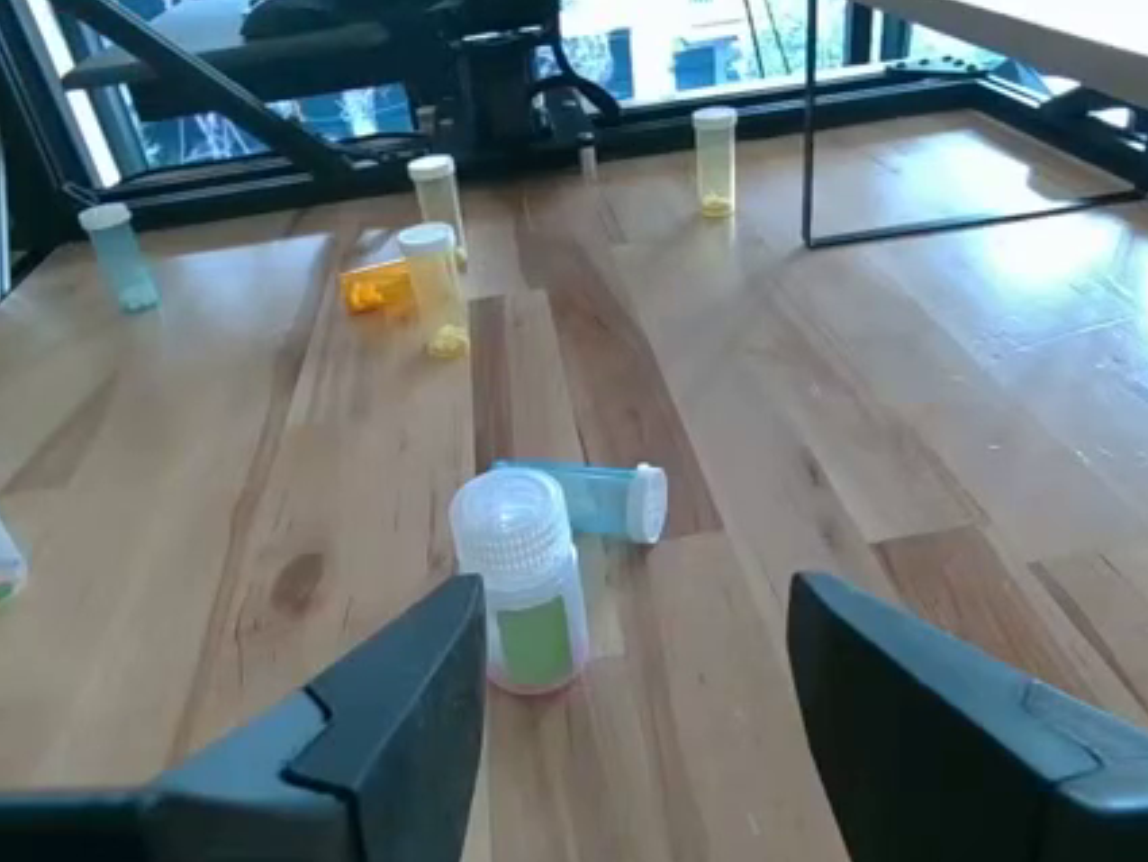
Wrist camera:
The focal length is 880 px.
If the robot turns its camera a little to the left, does the light blue bottle at pixel 122,263 move toward the middle of the view?
yes
To guide a person at the camera from the light blue bottle at pixel 122,263 to the white cap at pixel 506,509, do I say go right or left?
right
